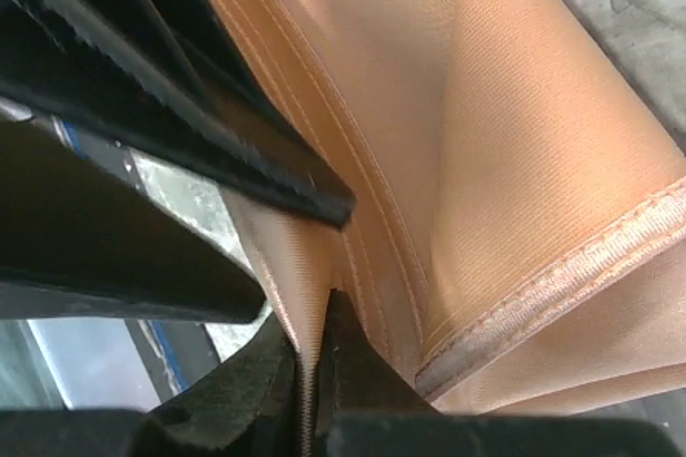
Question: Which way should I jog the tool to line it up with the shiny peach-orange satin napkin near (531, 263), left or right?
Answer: right

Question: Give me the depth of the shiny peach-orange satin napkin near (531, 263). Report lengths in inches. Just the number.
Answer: 4.3

